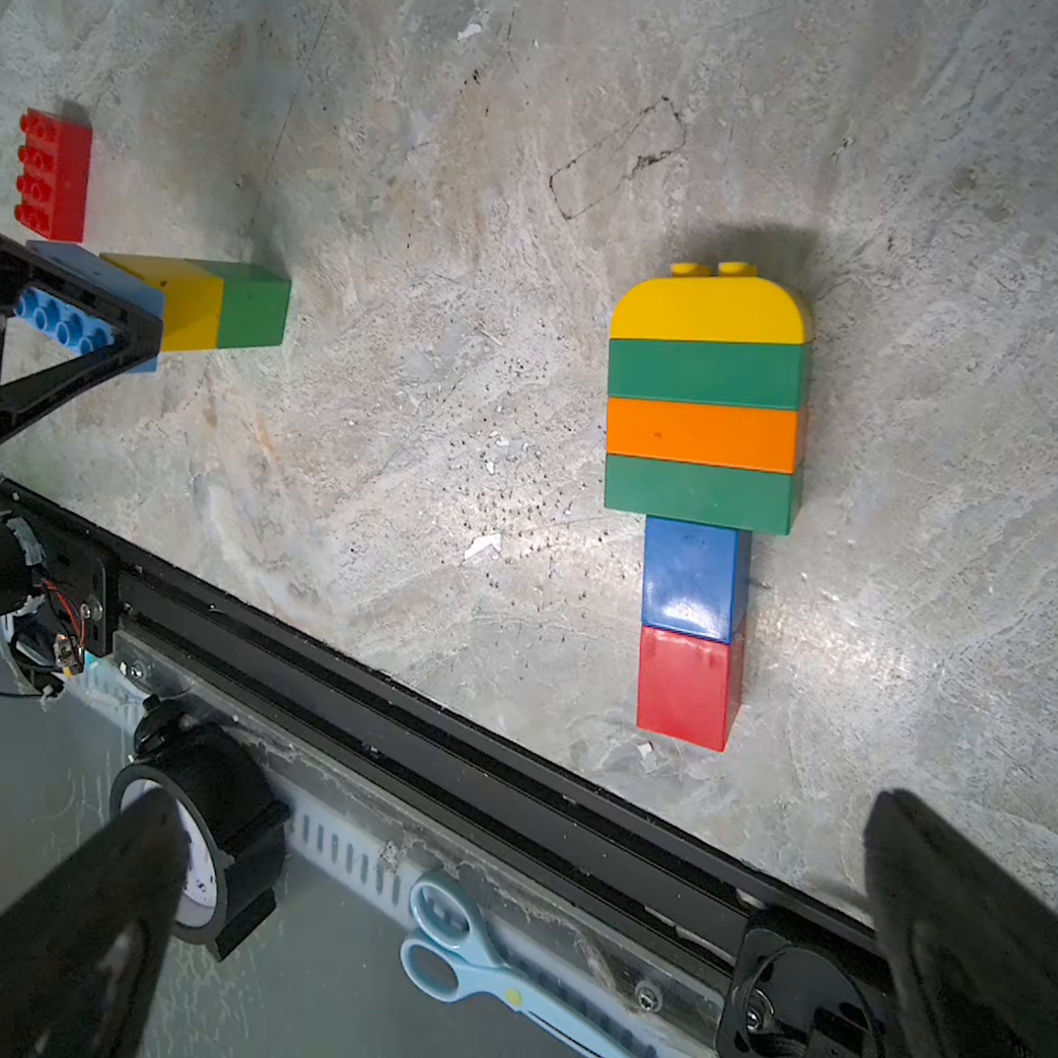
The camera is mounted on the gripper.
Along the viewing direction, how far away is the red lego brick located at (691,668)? 24.3 cm
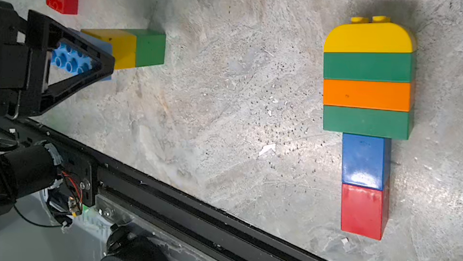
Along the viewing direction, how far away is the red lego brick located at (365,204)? 25.5 cm
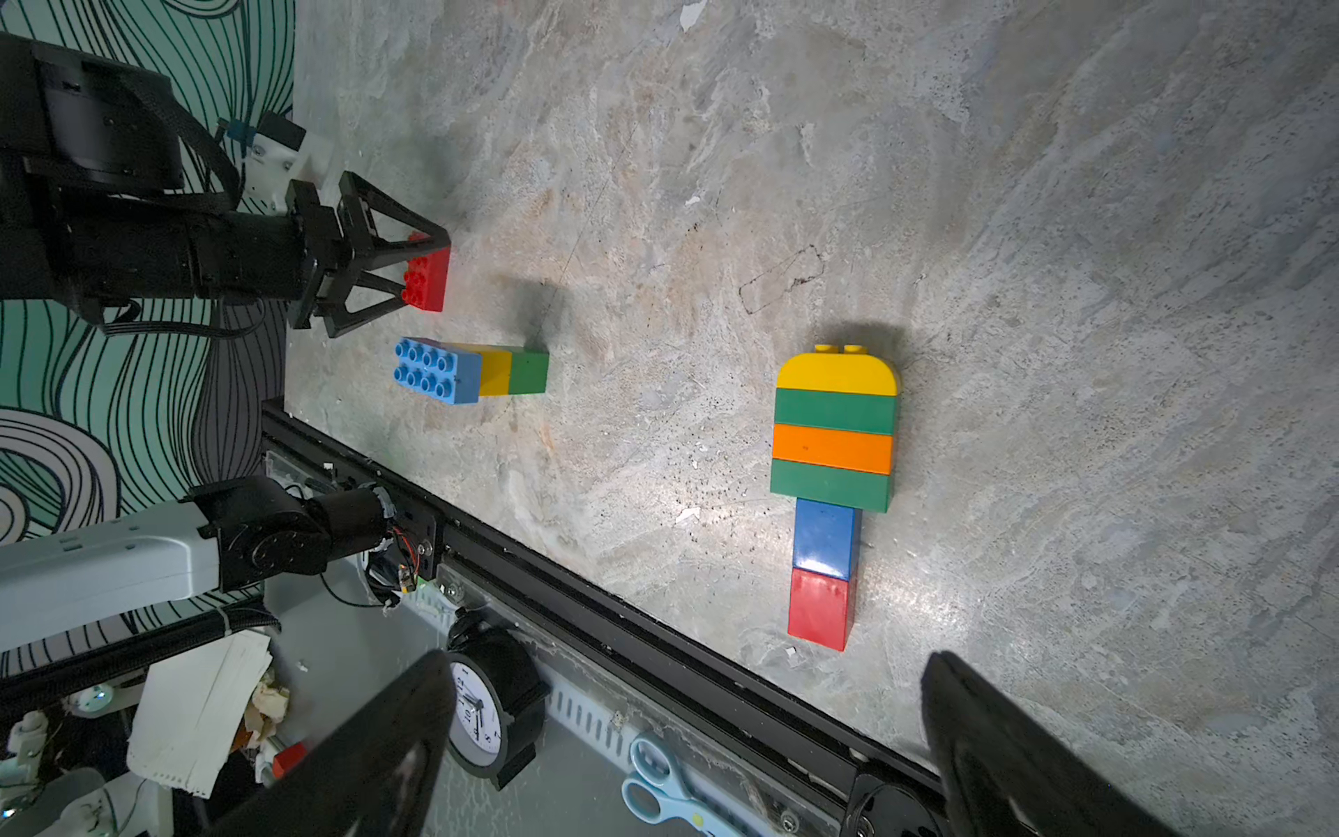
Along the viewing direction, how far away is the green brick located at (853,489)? 25.3 cm
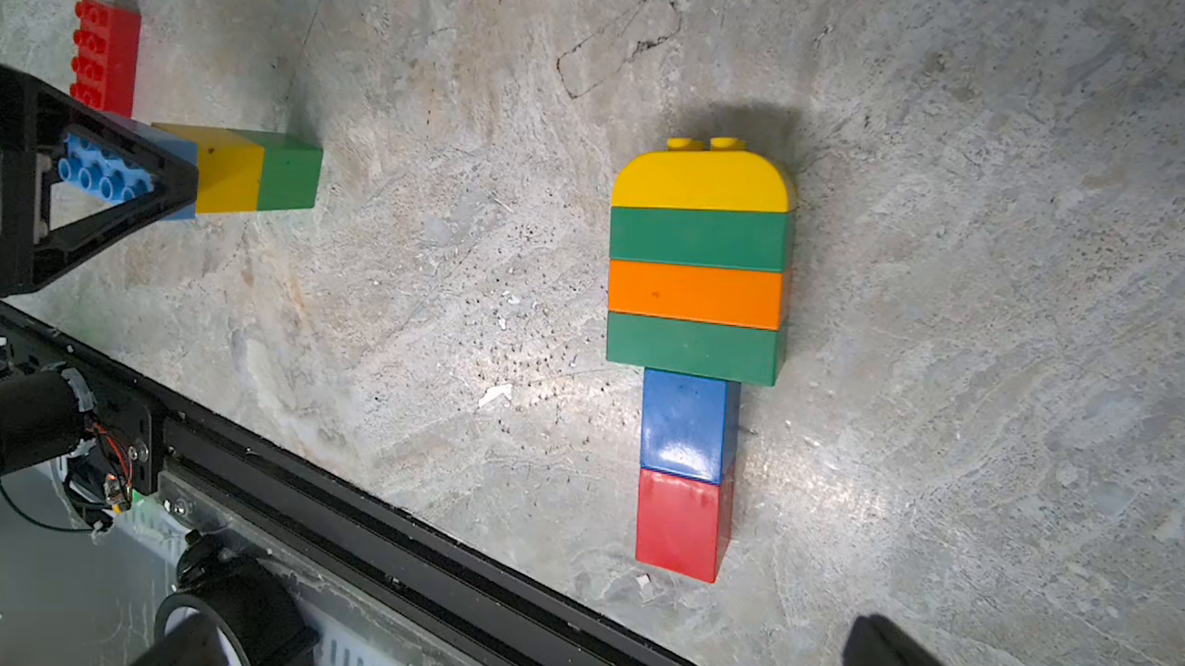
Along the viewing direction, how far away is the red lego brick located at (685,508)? 24.3 cm
